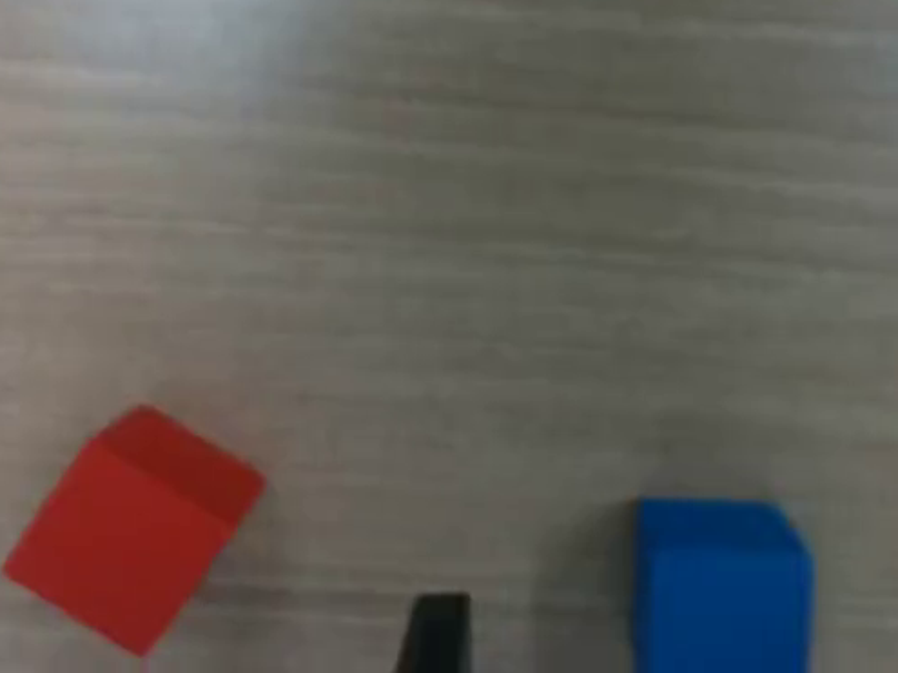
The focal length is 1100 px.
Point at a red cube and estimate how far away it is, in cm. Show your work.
Position in the image: (124, 541)
Endpoints: (72, 617), (194, 434)
Apparent size = √((194 − 72)² + (617 − 434)²) = 220 px
Physical size ≈ 3.4 cm
Distance = focal length × physical size ÷ apparent size = 1100 × 3.4 ÷ 220 = 17.0 cm
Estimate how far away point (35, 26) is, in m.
0.188
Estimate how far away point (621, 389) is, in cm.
19.5
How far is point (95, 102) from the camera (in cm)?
18.9
